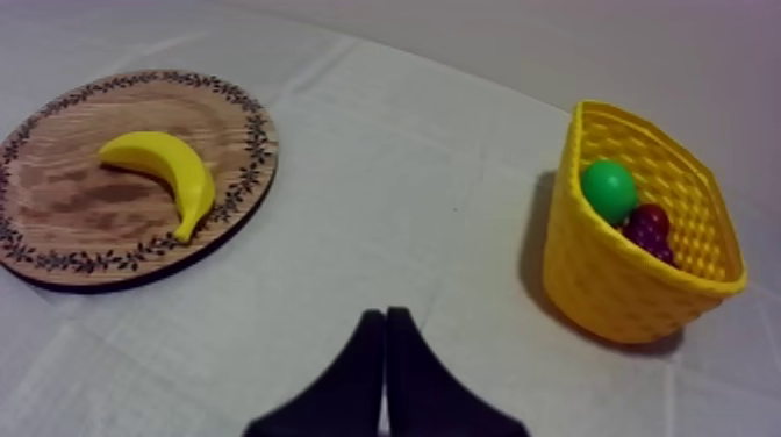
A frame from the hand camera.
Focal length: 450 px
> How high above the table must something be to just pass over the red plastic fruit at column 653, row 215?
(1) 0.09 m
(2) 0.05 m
2
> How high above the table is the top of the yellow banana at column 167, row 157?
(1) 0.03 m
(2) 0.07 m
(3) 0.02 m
1
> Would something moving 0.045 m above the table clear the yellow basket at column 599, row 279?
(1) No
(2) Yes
1
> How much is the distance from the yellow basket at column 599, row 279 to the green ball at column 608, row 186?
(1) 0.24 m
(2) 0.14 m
2
